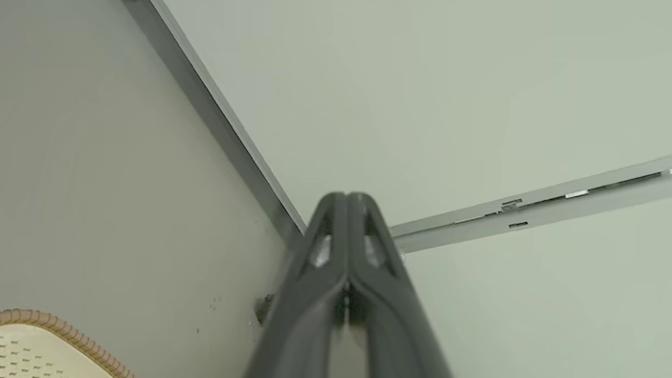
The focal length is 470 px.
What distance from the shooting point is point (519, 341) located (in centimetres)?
114.7

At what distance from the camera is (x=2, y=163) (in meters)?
0.561

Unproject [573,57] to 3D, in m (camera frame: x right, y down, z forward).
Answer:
(0.380, -0.209, 0.753)

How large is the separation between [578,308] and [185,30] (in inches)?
39.96

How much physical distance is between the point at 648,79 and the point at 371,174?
19.44 inches

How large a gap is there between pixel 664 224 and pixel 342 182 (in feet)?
2.078

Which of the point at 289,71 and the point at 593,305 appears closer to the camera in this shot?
the point at 289,71

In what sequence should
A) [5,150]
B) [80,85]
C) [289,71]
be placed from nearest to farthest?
1. [5,150]
2. [80,85]
3. [289,71]

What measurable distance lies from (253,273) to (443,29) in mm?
589

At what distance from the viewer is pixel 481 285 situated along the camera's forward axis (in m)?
1.060

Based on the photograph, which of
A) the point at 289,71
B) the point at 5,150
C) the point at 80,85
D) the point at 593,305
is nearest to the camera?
the point at 5,150

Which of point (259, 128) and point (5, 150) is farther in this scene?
point (259, 128)

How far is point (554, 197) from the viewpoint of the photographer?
90.7cm

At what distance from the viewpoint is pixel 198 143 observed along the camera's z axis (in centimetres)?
93.4

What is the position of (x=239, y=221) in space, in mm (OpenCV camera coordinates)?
(-202, 69, 985)

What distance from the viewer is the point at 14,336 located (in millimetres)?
387

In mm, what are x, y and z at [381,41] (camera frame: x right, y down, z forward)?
(76, -244, 790)

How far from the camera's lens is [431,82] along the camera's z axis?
81.7 cm

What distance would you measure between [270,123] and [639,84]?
638 millimetres

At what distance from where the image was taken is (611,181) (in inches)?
34.07

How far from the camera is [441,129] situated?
2.829 ft

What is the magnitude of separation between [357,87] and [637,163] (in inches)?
20.52

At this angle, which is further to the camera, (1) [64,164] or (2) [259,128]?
(2) [259,128]
